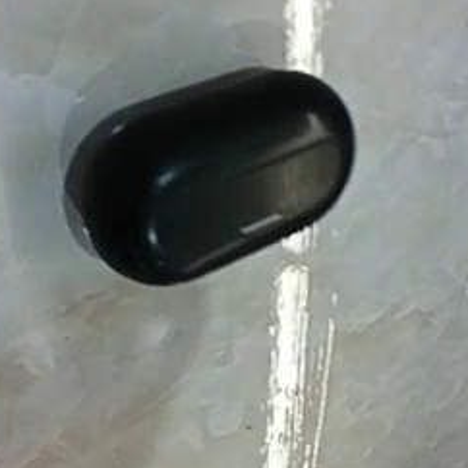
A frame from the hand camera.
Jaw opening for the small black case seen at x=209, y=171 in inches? 1.5 inches
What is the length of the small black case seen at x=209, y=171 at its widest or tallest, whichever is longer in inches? 2.5 inches
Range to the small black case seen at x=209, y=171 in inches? 5.2 inches
